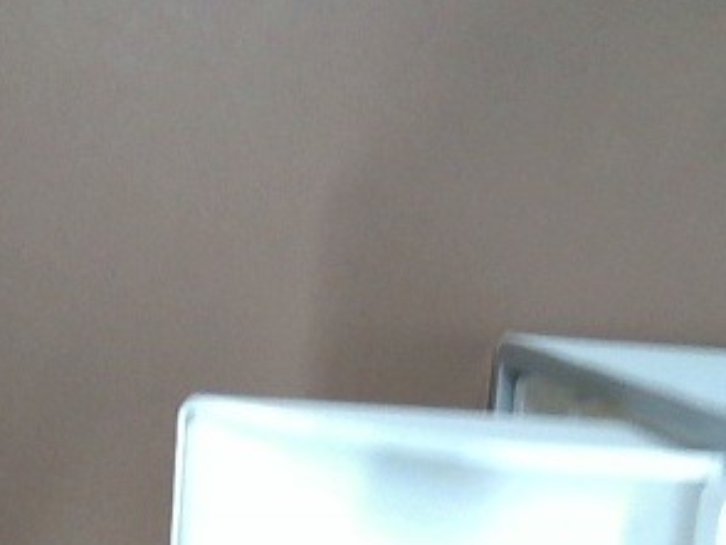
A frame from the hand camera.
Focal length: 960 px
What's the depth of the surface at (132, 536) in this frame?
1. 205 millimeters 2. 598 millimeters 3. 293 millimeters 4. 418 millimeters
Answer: 4
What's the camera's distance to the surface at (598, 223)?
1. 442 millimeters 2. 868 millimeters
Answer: 1
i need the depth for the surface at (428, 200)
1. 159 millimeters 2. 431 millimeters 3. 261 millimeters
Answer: 2
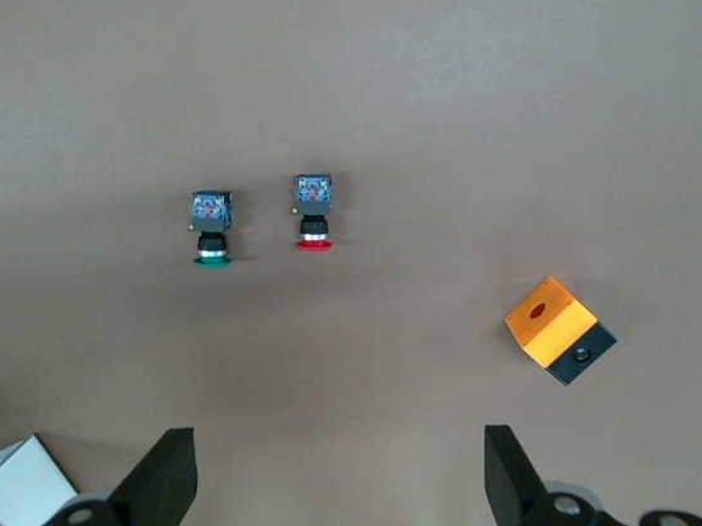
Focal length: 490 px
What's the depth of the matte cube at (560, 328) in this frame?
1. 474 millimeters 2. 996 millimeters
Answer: 1
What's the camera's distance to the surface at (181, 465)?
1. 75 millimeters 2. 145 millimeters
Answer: 2
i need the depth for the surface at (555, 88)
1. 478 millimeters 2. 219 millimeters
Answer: 1
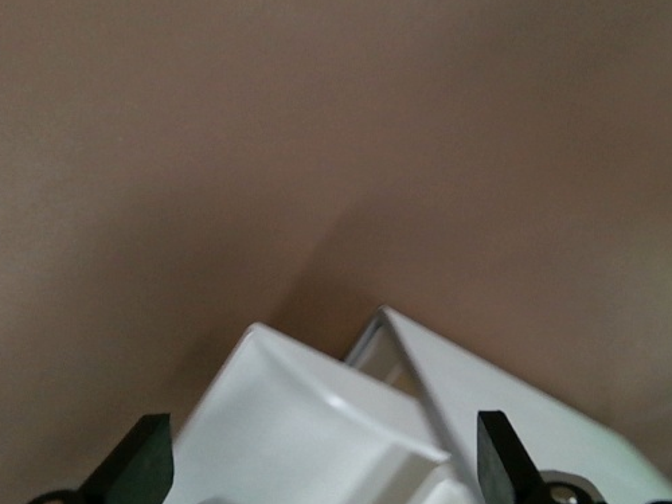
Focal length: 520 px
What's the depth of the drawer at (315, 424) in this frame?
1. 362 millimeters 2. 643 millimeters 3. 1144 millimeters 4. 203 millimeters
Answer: 1
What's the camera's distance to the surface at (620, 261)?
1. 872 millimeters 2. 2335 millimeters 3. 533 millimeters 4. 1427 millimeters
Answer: 3
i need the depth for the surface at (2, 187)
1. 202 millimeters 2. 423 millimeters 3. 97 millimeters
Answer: 2
